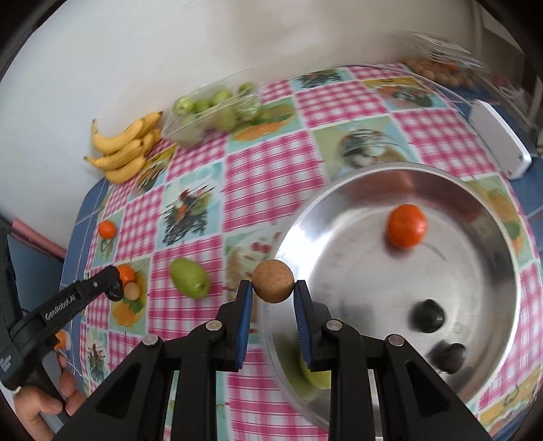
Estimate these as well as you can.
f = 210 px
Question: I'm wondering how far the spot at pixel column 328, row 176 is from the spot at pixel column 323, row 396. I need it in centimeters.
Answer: 21.1 cm

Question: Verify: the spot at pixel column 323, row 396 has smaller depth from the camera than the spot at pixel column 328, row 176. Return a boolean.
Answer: true

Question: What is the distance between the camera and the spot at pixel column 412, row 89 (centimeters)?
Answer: 22.3 cm

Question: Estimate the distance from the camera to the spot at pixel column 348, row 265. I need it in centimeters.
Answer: 17.1 cm

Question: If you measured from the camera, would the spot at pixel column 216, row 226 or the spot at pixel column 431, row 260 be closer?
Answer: the spot at pixel column 431, row 260

